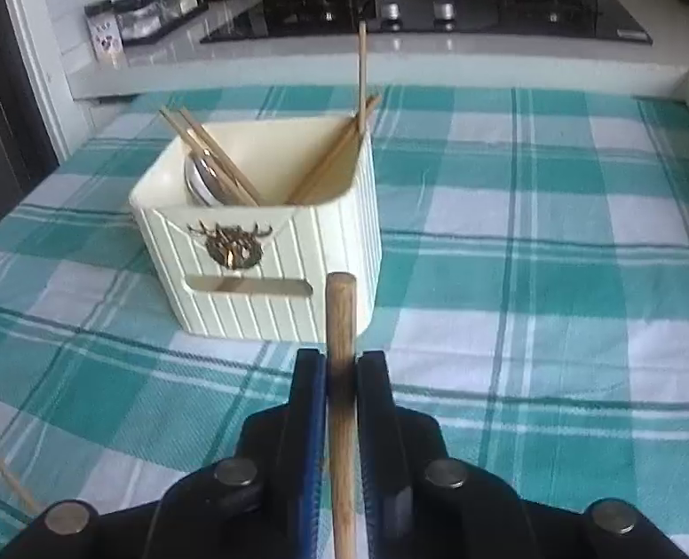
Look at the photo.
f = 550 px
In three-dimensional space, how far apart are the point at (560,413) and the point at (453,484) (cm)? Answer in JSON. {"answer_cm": 30.3}
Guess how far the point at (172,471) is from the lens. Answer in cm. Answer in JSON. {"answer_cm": 33.9}
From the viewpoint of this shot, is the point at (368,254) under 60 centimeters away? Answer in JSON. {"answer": true}
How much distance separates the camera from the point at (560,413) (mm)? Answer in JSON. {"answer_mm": 340}
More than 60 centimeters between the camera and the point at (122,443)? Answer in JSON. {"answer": false}
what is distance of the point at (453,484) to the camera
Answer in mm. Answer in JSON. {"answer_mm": 73}
